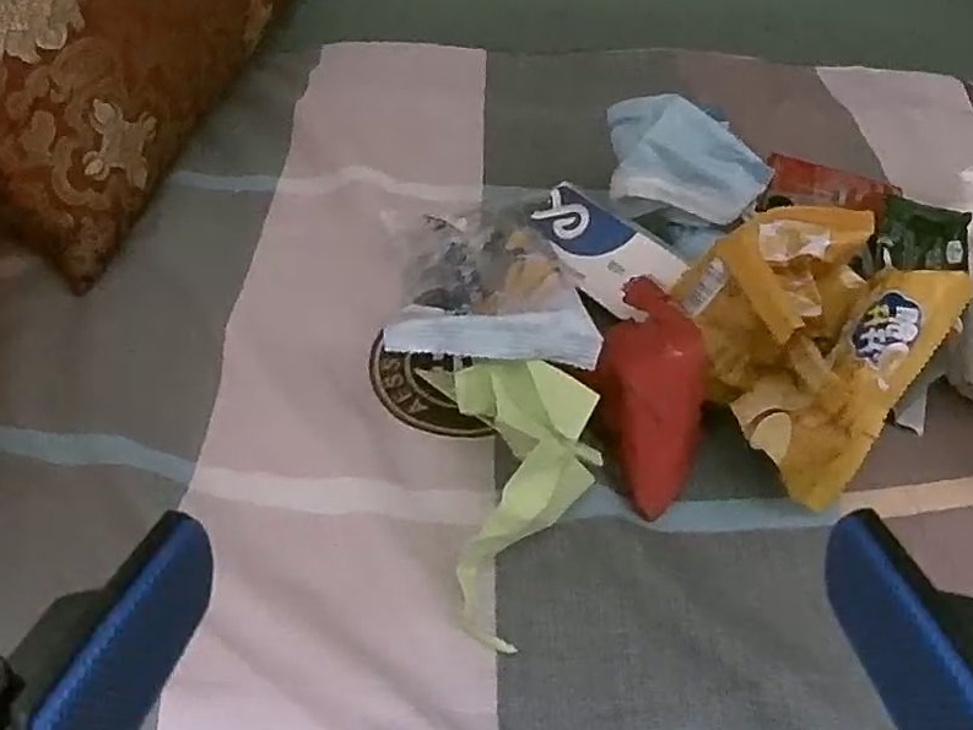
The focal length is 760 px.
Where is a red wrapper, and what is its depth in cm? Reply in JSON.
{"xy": [652, 400], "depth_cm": 29.1}
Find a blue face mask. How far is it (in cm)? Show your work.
Position in the image: (682, 149)
Opposite edges: (609, 134), (766, 189)
Apparent span = √((766 − 609)² + (189 − 134)²) = 166 px
Actual span ≈ 8.5 cm
Depth = focal length × actual span ÷ apparent span = 760 × 8.5 ÷ 166 = 38.9 cm
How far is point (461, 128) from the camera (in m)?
0.488
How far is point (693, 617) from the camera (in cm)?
26.3
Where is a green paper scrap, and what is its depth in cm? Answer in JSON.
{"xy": [535, 452], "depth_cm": 27.4}
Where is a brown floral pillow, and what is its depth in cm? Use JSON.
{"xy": [32, 7], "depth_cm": 33.7}
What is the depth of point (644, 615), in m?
0.264
